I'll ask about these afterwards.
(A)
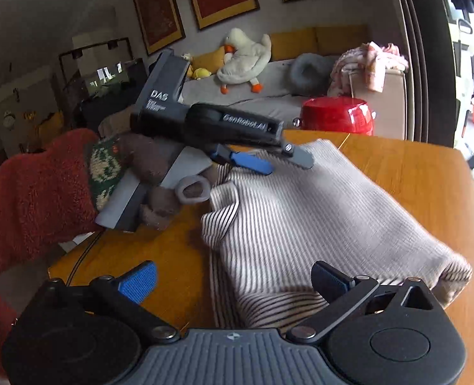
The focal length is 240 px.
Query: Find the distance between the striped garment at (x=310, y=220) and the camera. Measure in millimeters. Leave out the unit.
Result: 222
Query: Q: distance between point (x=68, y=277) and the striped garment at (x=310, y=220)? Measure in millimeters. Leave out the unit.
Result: 311
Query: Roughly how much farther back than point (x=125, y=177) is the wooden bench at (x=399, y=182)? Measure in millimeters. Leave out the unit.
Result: 87
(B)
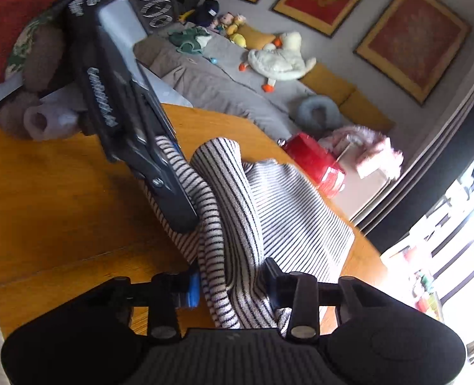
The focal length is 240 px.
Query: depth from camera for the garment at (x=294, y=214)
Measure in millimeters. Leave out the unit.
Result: 282
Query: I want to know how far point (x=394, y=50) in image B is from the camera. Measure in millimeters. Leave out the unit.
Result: 1299
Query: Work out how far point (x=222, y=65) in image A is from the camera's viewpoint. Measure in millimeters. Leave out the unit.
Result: 1814
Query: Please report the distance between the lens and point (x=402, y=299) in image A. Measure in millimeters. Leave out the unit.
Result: 62
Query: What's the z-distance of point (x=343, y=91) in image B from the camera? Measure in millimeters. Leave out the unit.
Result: 1553
